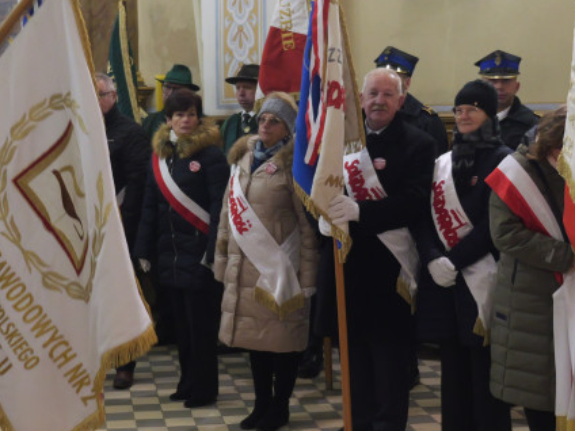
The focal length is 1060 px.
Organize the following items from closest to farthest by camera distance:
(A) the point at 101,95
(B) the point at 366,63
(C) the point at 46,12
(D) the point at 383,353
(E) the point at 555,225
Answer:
(C) the point at 46,12, (E) the point at 555,225, (D) the point at 383,353, (A) the point at 101,95, (B) the point at 366,63

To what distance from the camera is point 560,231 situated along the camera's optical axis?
4.27m

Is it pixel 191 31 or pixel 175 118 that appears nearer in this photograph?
pixel 175 118

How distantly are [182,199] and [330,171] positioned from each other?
4.51ft

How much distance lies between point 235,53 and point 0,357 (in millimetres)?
5233

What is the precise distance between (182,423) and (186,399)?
36cm

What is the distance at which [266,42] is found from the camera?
556 centimetres

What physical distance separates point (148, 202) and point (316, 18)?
1774mm

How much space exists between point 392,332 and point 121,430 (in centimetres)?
152

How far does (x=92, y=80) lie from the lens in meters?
3.25

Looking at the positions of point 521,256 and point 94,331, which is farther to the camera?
point 521,256

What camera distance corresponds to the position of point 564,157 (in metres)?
4.01

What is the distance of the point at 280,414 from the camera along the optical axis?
5.40 meters

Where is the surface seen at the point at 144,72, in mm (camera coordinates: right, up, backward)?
(-1256, 1257, -9215)

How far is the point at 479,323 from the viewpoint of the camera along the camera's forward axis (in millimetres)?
4638

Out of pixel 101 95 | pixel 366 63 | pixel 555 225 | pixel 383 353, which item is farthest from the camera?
pixel 366 63

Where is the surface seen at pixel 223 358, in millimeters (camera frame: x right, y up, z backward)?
(-437, -956, -7133)

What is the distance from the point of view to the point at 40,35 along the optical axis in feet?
10.7

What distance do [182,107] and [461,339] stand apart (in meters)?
1.93

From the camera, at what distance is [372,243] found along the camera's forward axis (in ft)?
16.2

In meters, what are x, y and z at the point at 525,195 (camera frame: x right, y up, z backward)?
(0.92, 0.08, -4.26)

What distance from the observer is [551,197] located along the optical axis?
4294mm

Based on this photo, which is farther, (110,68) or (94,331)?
(110,68)
